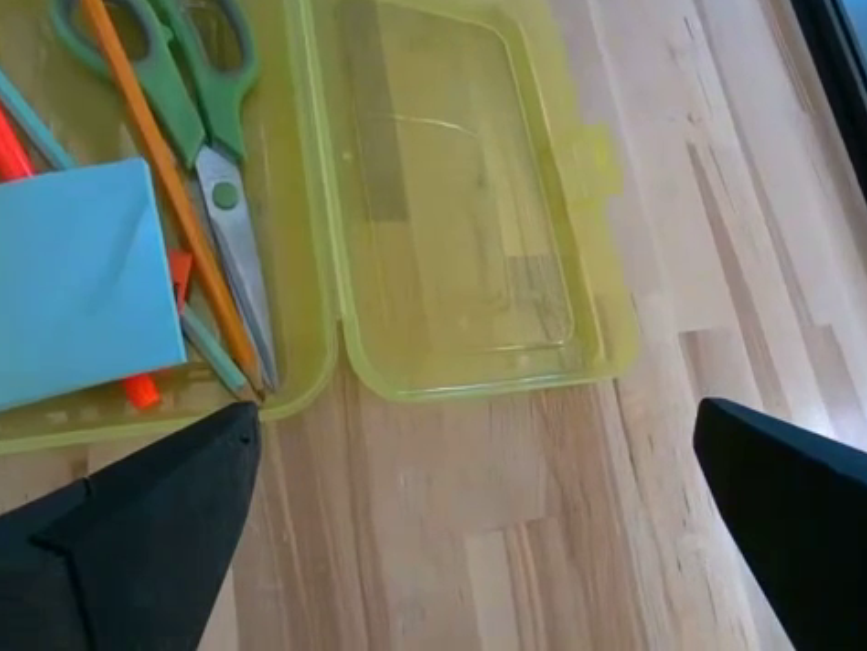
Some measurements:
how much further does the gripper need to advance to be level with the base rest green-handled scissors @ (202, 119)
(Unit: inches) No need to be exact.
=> 6 inches or so.
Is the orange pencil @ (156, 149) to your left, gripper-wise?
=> yes
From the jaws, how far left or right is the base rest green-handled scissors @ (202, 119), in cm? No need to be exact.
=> Around 11 centimetres left.
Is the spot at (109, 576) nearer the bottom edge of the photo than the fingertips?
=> Yes.
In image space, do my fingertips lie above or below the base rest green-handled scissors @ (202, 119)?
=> In the 2D image, the fingertips are below the base rest green-handled scissors @ (202, 119).
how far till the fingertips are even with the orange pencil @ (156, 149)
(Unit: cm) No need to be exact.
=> Estimated 14 centimetres.
